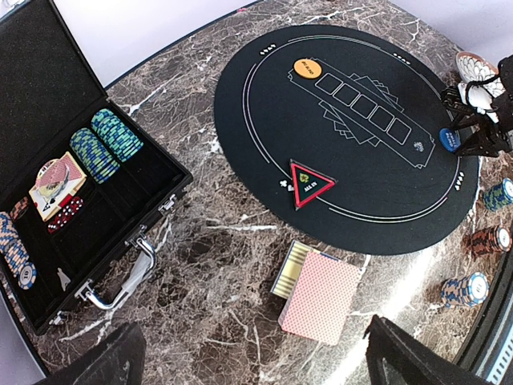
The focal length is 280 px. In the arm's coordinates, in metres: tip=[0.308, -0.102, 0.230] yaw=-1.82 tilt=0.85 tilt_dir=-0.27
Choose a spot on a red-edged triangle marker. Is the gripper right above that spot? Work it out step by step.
Red-edged triangle marker: at (310, 184)
Spot straight below the gripper: (250, 321)
Gap right in the image ≈ 0.080 m
Gap up in the image ≈ 0.169 m
Image right, in the arm's axes = (cos(yaw), sin(yaw)) = (cos(-1.82), sin(-1.82)) = (-0.247, -0.969)
Image up, in the arm's axes = (-sin(yaw), cos(yaw)) = (0.969, -0.247)
Move = gap right * image right + gap up * image up = 0.080 * (-0.247, -0.969) + 0.169 * (0.969, -0.247) = (0.144, -0.119) m
New position = tip + move = (0.308, -0.102) + (0.144, -0.119) = (0.452, -0.221) m
Distance to move = sqrt(0.144^2 + (-0.119)^2) = 0.187 m
Lined up (within 0.02 m)? 0.187 >= 0.02, so no
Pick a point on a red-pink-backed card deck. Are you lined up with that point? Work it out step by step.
Red-pink-backed card deck: at (317, 306)
Spot straight below the gripper: (250, 321)
Gap right in the image ≈ 0.070 m
Gap up in the image ≈ 0.014 m
Image right, in the arm's axes = (cos(yaw), sin(yaw)) = (cos(-1.82), sin(-1.82)) = (-0.247, -0.969)
Image up, in the arm's axes = (-sin(yaw), cos(yaw)) = (0.969, -0.247)
Move = gap right * image right + gap up * image up = 0.070 * (-0.247, -0.969) + 0.014 * (0.969, -0.247) = (-0.004, -0.071) m
New position = tip + move = (0.308, -0.102) + (-0.004, -0.071) = (0.304, -0.173) m
Distance to move = sqrt((-0.004)^2 + (-0.071)^2) = 0.071 m
Lined up (within 0.02 m)? 0.071 >= 0.02, so no
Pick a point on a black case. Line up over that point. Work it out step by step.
Black case: at (52, 91)
Spot straight below the gripper: (250, 321)
Gap right in the image ≈ -0.286 m
Gap up in the image ≈ 0.275 m
Image right, in the arm's axes = (cos(yaw), sin(yaw)) = (cos(-1.82), sin(-1.82)) = (-0.247, -0.969)
Image up, in the arm's axes = (-sin(yaw), cos(yaw)) = (0.969, -0.247)
Move = gap right * image right + gap up * image up = -0.286 * (-0.247, -0.969) + 0.275 * (0.969, -0.247) = (0.337, 0.209) m
New position = tip + move = (0.308, -0.102) + (0.337, 0.209) = (0.645, 0.107) m
Distance to move = sqrt(0.337^2 + 0.209^2) = 0.397 m
Lined up before moving (within 0.02 m)? 0.397 >= 0.02, so no
